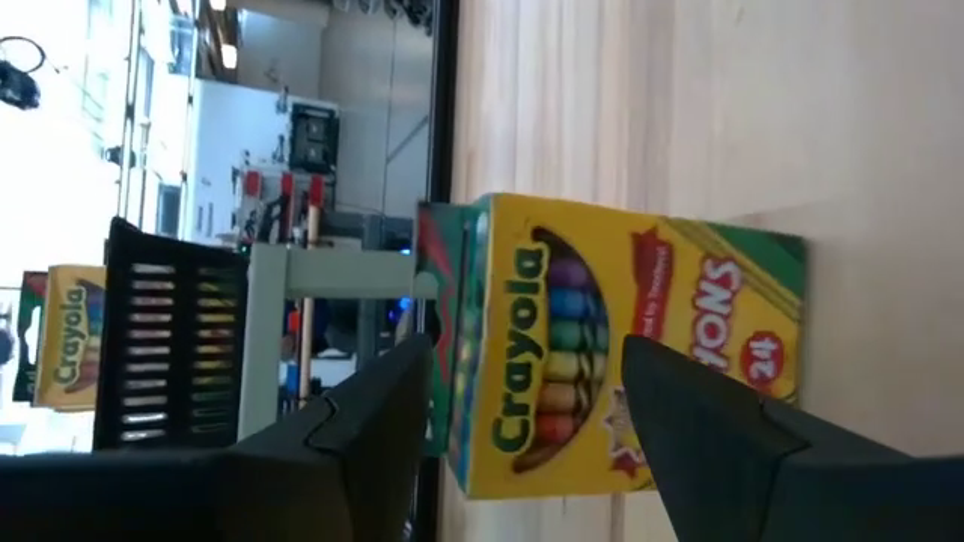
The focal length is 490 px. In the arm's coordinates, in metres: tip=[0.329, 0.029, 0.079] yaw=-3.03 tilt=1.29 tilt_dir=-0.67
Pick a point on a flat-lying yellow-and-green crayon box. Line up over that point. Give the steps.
Flat-lying yellow-and-green crayon box: at (583, 273)
Where the gripper would land: (792, 383)
Offset right in the picture: about 0.003 m
Offset up in the picture: about 0.023 m
Picture right, in the arm's axes = (cos(yaw), sin(yaw)) = (cos(-3.03), sin(-3.03)) = (-0.994, -0.111)
Picture up, in the arm's axes = (-sin(yaw), cos(yaw)) = (0.111, -0.994)
Move = offset right * picture right + offset up * picture up = 0.003 * (-0.994, -0.111) + 0.023 * (0.111, -0.994) = (0.000, -0.023) m
Goal = tip + move = (0.329, 0.029) + (0.000, -0.023) = (0.329, 0.006) m
Distance to move = sqrt(0.000^2 + (-0.023)^2) = 0.023 m
Lined up to begin with (within 0.02 m)? 0.023 >= 0.02, so no
